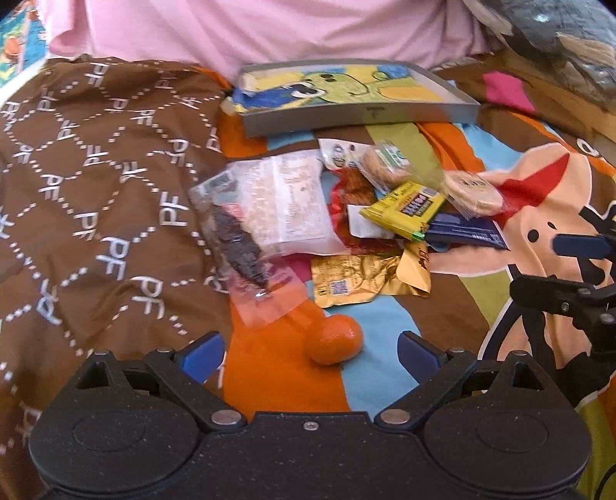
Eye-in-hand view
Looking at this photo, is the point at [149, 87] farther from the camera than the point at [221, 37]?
no

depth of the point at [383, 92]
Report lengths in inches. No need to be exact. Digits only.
17

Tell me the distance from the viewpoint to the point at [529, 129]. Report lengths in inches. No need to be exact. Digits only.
12

